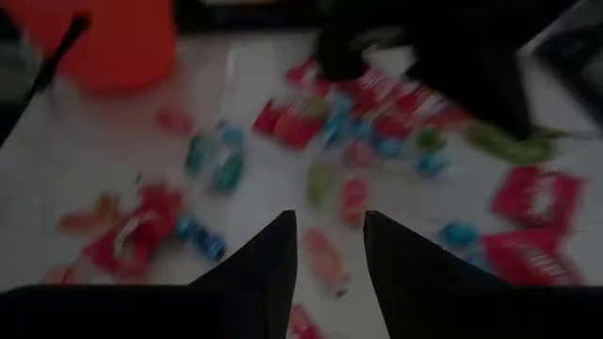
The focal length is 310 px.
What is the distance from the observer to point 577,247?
28.6 centimetres

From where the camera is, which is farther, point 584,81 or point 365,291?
point 584,81

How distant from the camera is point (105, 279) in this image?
0.848ft

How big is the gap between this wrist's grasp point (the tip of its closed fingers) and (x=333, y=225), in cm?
18.9

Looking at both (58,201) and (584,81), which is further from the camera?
(584,81)

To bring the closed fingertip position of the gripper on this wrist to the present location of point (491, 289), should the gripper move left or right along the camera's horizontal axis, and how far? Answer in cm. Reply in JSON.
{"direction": "right", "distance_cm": 2.4}

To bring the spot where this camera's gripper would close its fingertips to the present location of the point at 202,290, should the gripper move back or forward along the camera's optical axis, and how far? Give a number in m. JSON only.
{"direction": "back", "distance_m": 0.074}

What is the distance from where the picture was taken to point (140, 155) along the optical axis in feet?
1.110

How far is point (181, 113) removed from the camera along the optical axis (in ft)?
1.234

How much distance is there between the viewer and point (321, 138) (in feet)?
1.175

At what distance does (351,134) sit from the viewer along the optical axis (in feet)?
1.152

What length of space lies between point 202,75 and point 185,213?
8.71 inches

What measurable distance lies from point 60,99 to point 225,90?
211 millimetres

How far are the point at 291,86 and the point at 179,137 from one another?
0.524ft

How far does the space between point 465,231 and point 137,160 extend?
0.341 metres

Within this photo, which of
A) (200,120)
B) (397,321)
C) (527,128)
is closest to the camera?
(397,321)

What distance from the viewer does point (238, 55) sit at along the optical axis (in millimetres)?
456

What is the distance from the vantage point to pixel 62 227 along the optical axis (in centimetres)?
28.4

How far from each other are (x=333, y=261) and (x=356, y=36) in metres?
0.189

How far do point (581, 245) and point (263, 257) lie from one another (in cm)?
35.1

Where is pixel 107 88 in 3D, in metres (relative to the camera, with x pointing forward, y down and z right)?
(0.384, -0.104, -0.248)

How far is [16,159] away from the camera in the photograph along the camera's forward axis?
333 millimetres

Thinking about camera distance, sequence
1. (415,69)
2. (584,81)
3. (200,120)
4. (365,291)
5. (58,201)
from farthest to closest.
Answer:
(584,81), (200,120), (58,201), (365,291), (415,69)

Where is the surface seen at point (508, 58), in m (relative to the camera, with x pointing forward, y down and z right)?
(0.179, -0.066, 0.120)

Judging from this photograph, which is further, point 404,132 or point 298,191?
point 404,132

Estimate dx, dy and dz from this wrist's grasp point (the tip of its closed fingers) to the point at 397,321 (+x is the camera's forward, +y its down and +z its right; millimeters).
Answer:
(-30, 21, 14)

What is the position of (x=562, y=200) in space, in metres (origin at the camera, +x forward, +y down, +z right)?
(0.303, 0.029, 0.258)
